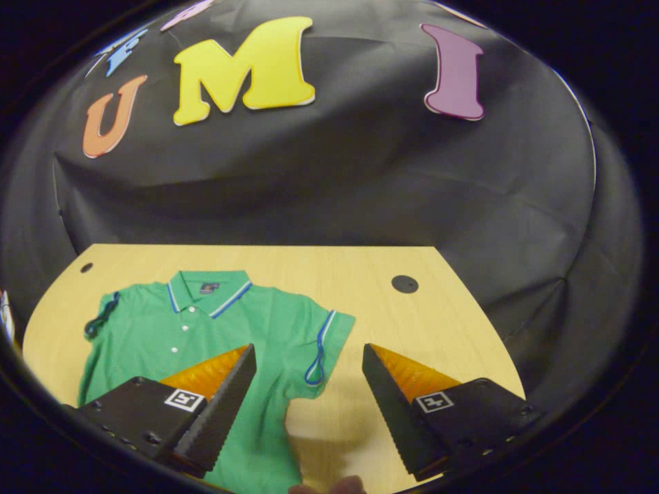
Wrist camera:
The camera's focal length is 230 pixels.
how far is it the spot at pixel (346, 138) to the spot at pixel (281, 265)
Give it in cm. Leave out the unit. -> 32.0
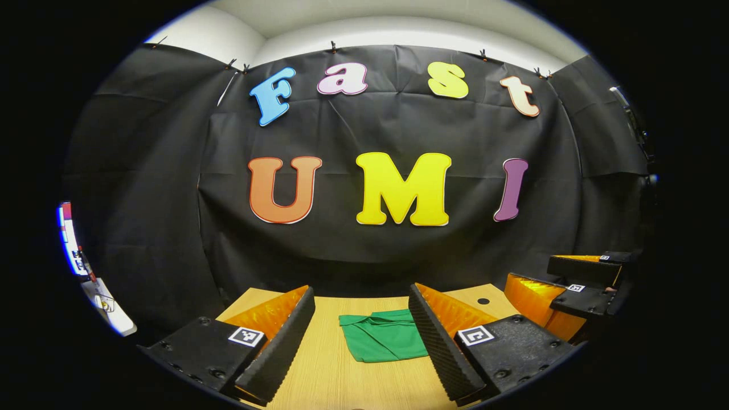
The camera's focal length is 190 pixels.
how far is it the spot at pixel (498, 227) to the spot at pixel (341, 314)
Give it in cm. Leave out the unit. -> 72.1
